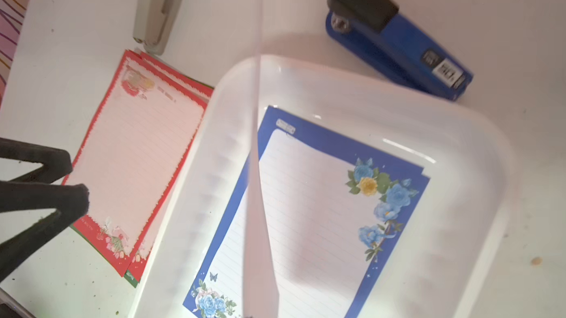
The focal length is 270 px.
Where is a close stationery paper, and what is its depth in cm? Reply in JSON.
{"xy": [148, 116], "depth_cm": 38.8}
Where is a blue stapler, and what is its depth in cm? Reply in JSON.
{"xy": [367, 25], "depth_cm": 24.7}
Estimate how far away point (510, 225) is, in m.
0.235
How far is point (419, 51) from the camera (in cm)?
23.8
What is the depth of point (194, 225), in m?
0.314
